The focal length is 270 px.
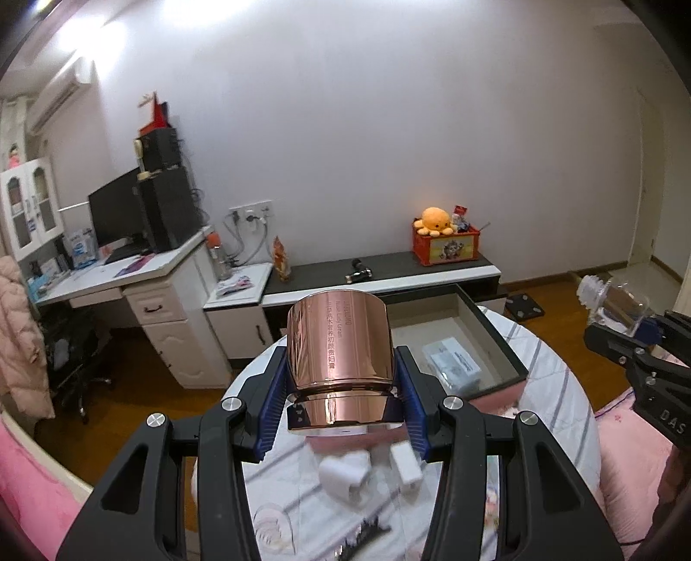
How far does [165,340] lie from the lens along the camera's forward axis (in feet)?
3.489

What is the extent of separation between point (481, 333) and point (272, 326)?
1040 mm

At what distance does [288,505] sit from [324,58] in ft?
5.122

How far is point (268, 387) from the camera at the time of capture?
83mm

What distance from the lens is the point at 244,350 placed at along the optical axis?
4.300 feet

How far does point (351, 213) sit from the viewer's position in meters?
1.384

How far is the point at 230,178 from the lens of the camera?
1247 millimetres

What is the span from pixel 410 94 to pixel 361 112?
0.282 metres

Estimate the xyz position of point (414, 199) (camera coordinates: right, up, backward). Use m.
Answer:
(0.414, 0.462, -1.358)

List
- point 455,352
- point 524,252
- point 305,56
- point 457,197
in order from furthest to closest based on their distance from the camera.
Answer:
point 524,252
point 457,197
point 305,56
point 455,352

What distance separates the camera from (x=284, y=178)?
1273mm

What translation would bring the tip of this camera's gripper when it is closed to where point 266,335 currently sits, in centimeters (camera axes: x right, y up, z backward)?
(-35.7, -22.0, -113.4)

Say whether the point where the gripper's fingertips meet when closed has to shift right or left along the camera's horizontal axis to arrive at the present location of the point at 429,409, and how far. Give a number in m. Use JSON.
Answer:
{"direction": "right", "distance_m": 0.027}

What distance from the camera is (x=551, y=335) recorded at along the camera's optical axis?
120.4 centimetres

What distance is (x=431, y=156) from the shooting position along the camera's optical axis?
4.077 feet

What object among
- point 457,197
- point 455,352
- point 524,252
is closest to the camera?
point 455,352

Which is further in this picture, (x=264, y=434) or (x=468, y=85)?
(x=468, y=85)

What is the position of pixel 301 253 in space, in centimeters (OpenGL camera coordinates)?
(-20.9, 17.5, -147.3)

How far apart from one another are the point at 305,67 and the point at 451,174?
0.966 m

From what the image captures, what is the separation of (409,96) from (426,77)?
0.545 ft

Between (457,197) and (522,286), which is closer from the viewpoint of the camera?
(457,197)

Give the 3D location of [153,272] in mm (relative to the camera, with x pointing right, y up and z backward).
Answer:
(-755, 50, -893)

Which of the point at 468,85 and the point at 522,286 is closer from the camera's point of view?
the point at 468,85

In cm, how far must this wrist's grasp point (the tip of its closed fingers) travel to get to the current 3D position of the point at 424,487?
23.0

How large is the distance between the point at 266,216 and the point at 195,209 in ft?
1.322

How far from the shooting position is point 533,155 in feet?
3.940

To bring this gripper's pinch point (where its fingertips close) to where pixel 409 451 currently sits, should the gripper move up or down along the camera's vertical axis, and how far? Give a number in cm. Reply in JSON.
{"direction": "down", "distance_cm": 14.3}
